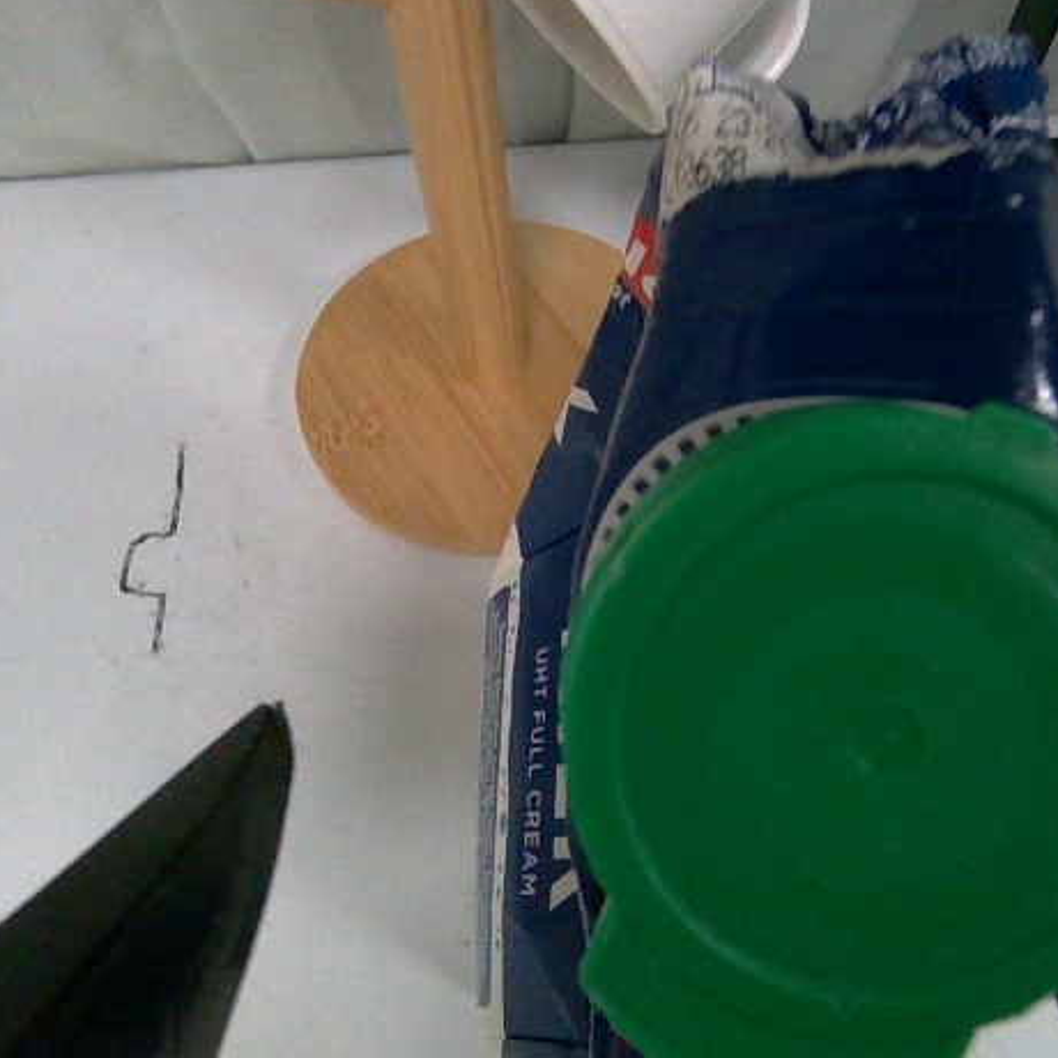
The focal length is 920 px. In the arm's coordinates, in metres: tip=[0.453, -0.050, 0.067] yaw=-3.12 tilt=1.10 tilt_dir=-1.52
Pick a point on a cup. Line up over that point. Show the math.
Cup: pixel (629, 17)
Going straight down, the gripper lands at: (615, 714)
Gap right in the image ≈ 0.008 m
Gap up in the image ≈ 0.136 m
Image right, in the arm's axes = (cos(yaw), sin(yaw)) = (cos(-3.12), sin(-3.12)) = (-1.000, -0.022)
Image up, in the arm's axes = (-sin(yaw), cos(yaw)) = (0.022, -1.000)
Move = gap right × image right + gap up × image up = 0.008 × (-1.000, -0.022) + 0.136 × (0.022, -1.000) = (-0.005, -0.136) m
Target = tip + move = (0.453, -0.050) + (-0.005, -0.136) = (0.448, -0.186) m
Distance to move = √((-0.005)² + (-0.136)²) = 0.136 m
Lined up before moving (within 0.02 m)? 0.136 ≥ 0.02, so no
